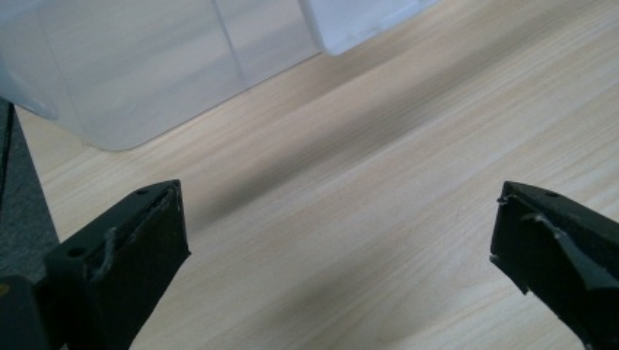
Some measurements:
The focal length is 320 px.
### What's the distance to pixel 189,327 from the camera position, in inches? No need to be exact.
6 in

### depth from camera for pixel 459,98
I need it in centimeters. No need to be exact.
17 cm

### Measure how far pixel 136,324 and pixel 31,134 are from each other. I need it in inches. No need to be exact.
7 in

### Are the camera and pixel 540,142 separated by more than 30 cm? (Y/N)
N

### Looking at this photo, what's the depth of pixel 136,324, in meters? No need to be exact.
0.07 m

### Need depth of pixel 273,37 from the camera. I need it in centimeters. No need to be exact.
15 cm

